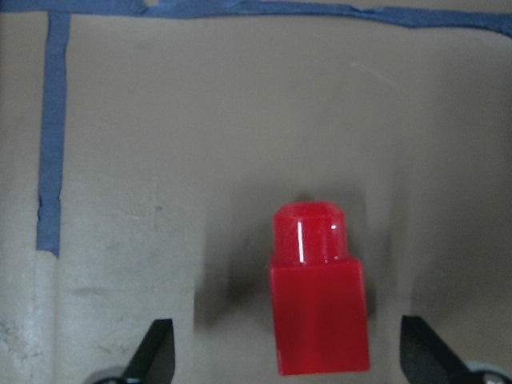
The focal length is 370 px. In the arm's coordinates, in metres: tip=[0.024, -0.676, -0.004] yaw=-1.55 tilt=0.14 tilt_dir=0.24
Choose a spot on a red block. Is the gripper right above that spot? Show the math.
Red block: at (317, 284)
Going straight down, the gripper lands at: (285, 325)
Error right in the image ≈ 0.011 m
Error up in the image ≈ 0.026 m
Image right, in the arm's axes = (cos(yaw), sin(yaw)) = (cos(-1.55), sin(-1.55)) = (0.021, -1.000)
Image up, in the arm's axes = (-sin(yaw), cos(yaw)) = (1.000, 0.021)
Move = error right × image right + error up × image up = 0.011 × (0.021, -1.000) + 0.026 × (1.000, 0.021) = (0.026, -0.010) m
Goal = tip + move = (0.024, -0.676) + (0.026, -0.010) = (0.050, -0.686) m
Length of the move = √(0.026² + (-0.010)²) = 0.028 m
Lined up (within 0.02 m)? 0.028 ≥ 0.02, so no
